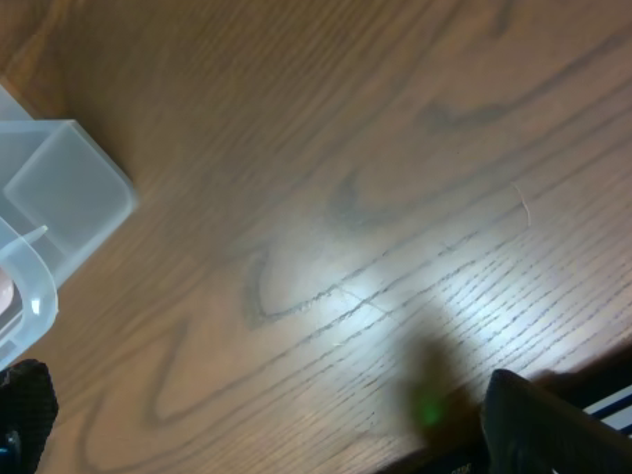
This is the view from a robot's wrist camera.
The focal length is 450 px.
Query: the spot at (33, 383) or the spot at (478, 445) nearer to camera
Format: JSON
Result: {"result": "spot at (33, 383)"}
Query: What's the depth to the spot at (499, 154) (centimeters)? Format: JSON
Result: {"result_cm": 26.5}
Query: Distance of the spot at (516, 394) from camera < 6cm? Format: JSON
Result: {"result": false}
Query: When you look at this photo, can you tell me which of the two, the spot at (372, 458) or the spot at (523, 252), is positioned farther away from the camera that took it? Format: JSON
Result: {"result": "spot at (372, 458)"}
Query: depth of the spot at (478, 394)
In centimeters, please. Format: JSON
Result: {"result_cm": 32.3}
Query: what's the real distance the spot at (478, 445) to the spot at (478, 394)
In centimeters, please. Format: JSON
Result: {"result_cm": 4.3}
